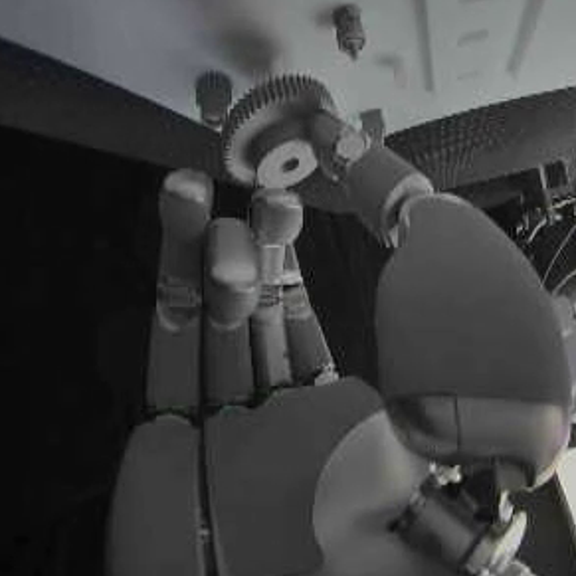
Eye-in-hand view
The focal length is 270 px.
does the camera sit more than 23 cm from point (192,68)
no
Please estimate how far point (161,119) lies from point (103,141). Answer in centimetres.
approx. 6 cm
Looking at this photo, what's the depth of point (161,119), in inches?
approx. 7 in
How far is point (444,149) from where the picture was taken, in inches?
approx. 12 in
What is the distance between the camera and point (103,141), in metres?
approx. 0.18 m
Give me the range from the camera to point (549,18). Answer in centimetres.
approx. 7 cm
